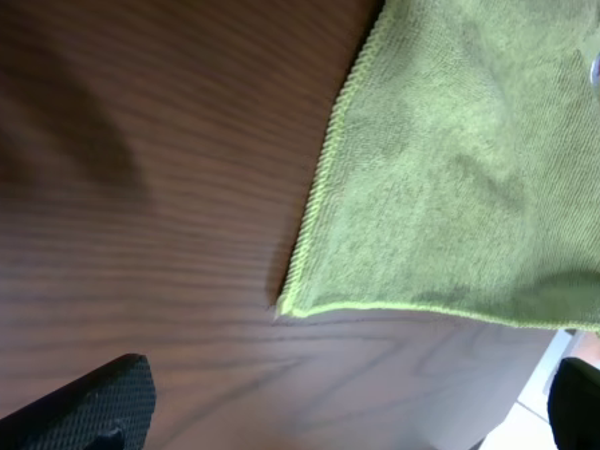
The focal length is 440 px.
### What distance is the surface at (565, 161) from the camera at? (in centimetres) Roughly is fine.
The surface at (565, 161) sits about 26 centimetres away.

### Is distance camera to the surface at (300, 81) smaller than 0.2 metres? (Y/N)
Y.

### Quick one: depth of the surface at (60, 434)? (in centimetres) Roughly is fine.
Its depth is about 7 centimetres.

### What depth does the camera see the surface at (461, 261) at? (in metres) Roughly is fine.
0.25 metres from the camera.

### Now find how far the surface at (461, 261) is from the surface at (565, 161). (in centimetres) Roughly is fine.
9 centimetres or so.

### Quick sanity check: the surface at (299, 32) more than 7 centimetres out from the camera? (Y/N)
Y.

